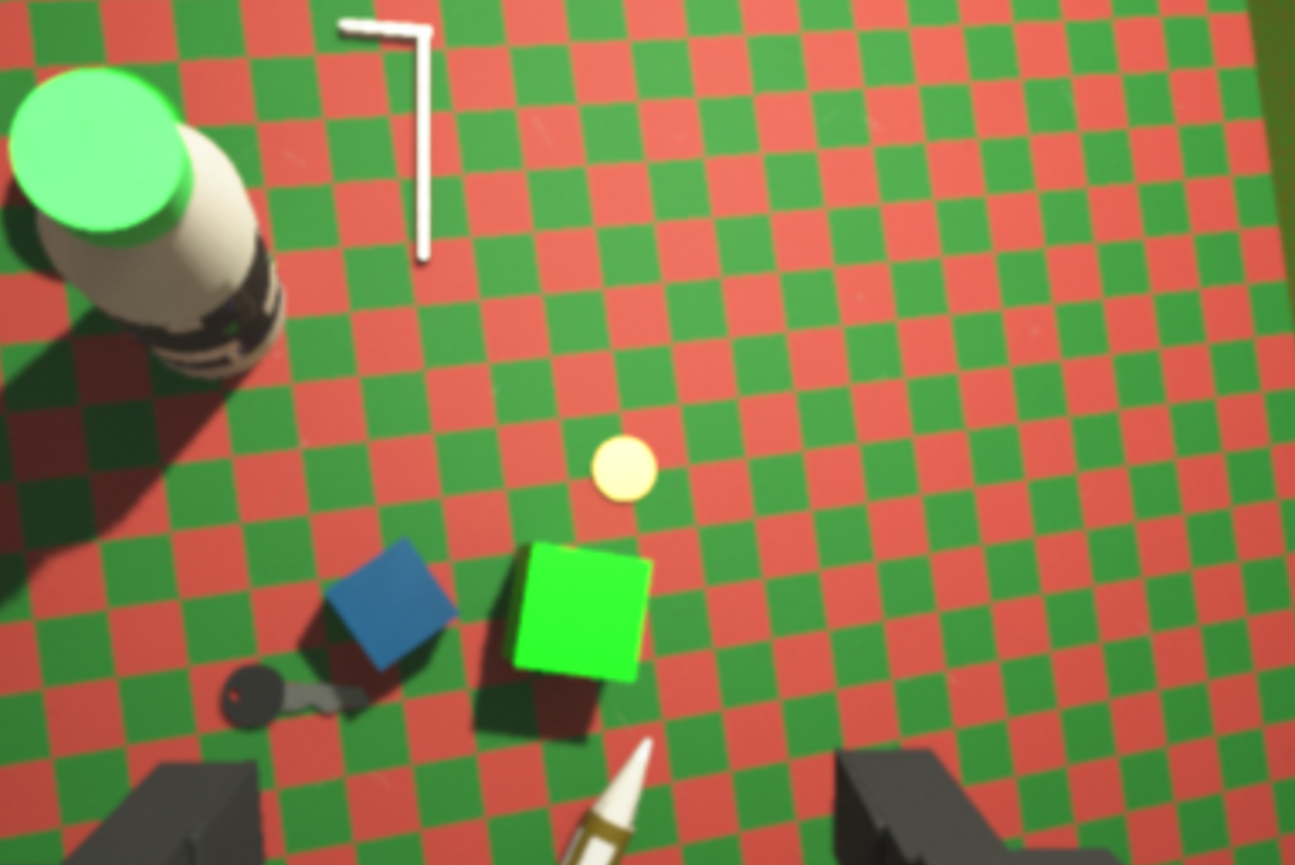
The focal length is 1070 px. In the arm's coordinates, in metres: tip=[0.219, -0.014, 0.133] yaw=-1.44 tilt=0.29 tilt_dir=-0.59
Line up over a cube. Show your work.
Cube: pixel (391, 602)
Spot straight below the gripper: (471, 685)
Gap right in the picture ≈ -0.024 m
Gap up in the picture ≈ 0.027 m
Picture right, in the arm's axes = (cos(yaw), sin(yaw)) = (cos(-1.44), sin(-1.44)) = (0.130, -0.991)
Picture up, in the arm's axes = (-sin(yaw), cos(yaw)) = (0.991, 0.130)
Move = gap right * picture right + gap up * picture up = -0.024 * (0.130, -0.991) + 0.027 * (0.991, 0.130) = (0.024, 0.027) m
Target = tip + move = (0.219, -0.014) + (0.024, 0.027) = (0.243, 0.013) m
Distance to move = sqrt(0.024^2 + 0.027^2) = 0.036 m
Already lined up (within 0.02 m)? 0.036 >= 0.02, so no
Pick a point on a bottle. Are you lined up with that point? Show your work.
Bottle: pixel (147, 222)
Spot straight below the gripper: (471, 685)
Gap right in the picture ≈ -0.069 m
Gap up in the picture ≈ 0.105 m
Picture right, in the arm's axes = (cos(yaw), sin(yaw)) = (cos(-1.44), sin(-1.44)) = (0.130, -0.991)
Picture up, in the arm's axes = (-sin(yaw), cos(yaw)) = (0.991, 0.130)
Move = gap right * picture right + gap up * picture up = -0.069 * (0.130, -0.991) + 0.105 * (0.991, 0.130) = (0.095, 0.082) m
Target = tip + move = (0.219, -0.014) + (0.095, 0.082) = (0.314, 0.068) m
Distance to move = sqrt(0.095^2 + 0.082^2) = 0.125 m
Lined up (within 0.02 m)? 0.125 >= 0.02, so no
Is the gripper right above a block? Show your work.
Block: pixel (578, 612)
Spot straight below the gripper: (471, 685)
Gap right in the picture ≈ 0.028 m
Gap up in the picture ≈ 0.024 m
Picture right, in the arm's axes = (cos(yaw), sin(yaw)) = (cos(-1.44), sin(-1.44)) = (0.130, -0.991)
Picture up, in the arm's axes = (-sin(yaw), cos(yaw)) = (0.991, 0.130)
Move = gap right * picture right + gap up * picture up = 0.028 * (0.130, -0.991) + 0.024 * (0.991, 0.130) = (0.027, -0.025) m
Target = tip + move = (0.219, -0.014) + (0.027, -0.025) = (0.246, -0.039) m
Distance to move = sqrt(0.027^2 + (-0.025)^2) = 0.037 m
Lined up (within 0.02 m)? 0.037 >= 0.02, so no
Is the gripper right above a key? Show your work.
Key: pixel (279, 697)
Spot straight below the gripper: (471, 685)
Gap right in the picture ≈ -0.058 m
Gap up in the picture ≈ 0.000 m
Picture right, in the arm's axes = (cos(yaw), sin(yaw)) = (cos(-1.44), sin(-1.44)) = (0.130, -0.991)
Picture up, in the arm's axes = (-sin(yaw), cos(yaw)) = (0.991, 0.130)
Move = gap right * picture right + gap up * picture up = -0.058 * (0.130, -0.991) + 0.000 * (0.991, 0.130) = (-0.008, 0.057) m
Target = tip + move = (0.219, -0.014) + (-0.008, 0.057) = (0.211, 0.043) m
Distance to move = sqrt((-0.008)^2 + 0.057^2) = 0.058 m
Lined up (within 0.02 m)? 0.058 >= 0.02, so no
